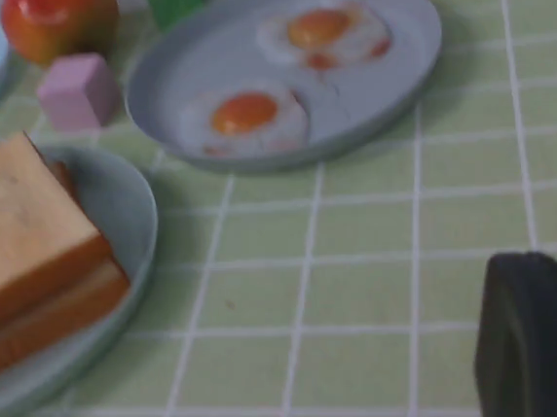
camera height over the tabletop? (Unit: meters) 0.289
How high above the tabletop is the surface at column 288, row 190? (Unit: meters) 0.000
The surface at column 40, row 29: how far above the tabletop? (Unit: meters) 0.047
